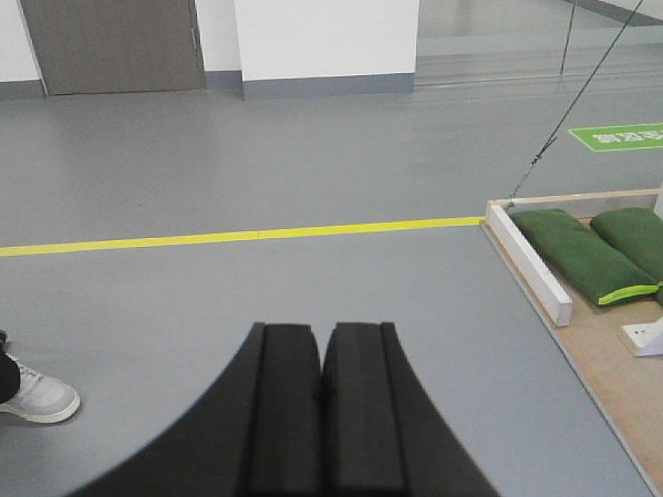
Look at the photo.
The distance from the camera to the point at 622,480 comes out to 3.5 feet.
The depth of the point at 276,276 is 5.4 feet.
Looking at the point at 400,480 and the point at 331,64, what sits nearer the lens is the point at 400,480.
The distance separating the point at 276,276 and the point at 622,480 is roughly 3.2 feet.
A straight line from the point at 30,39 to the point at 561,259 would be 9.8 feet long.
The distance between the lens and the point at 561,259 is 5.1 feet.
